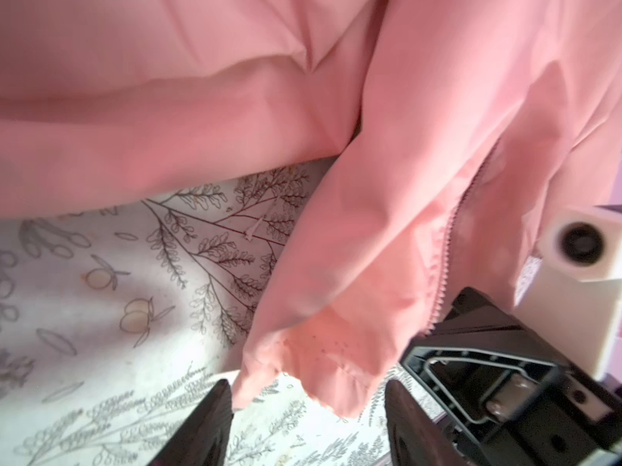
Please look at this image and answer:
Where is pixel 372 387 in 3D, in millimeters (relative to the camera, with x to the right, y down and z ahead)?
(26, 62, 109)

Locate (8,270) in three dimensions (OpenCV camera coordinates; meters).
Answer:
(-0.086, 0.010, 0.074)

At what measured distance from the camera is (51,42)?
0.063 m

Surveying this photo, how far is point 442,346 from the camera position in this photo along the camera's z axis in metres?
0.129

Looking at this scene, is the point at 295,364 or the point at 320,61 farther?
the point at 295,364

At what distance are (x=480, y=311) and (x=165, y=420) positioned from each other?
7.01 inches

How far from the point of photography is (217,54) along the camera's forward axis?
0.076 meters

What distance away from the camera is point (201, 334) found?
11.5 cm

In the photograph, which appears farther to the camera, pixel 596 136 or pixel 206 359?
pixel 596 136

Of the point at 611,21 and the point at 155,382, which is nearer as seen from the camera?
the point at 155,382

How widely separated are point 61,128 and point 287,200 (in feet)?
0.263

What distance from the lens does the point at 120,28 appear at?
66 mm

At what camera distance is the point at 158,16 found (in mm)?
68

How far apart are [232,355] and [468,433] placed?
13.6 centimetres

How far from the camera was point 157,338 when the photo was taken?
0.104 metres

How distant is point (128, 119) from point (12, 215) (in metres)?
0.034

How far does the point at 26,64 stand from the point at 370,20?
8.8 centimetres

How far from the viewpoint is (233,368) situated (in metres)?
0.130

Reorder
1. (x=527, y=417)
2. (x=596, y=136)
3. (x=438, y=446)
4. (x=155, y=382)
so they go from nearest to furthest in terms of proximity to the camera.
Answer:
(x=438, y=446) < (x=155, y=382) < (x=527, y=417) < (x=596, y=136)

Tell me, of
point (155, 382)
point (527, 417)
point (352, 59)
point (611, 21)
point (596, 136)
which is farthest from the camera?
point (596, 136)

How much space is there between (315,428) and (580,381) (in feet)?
0.531

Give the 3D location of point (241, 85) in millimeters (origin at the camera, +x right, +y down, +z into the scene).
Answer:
(-22, -43, 83)

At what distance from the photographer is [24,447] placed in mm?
85
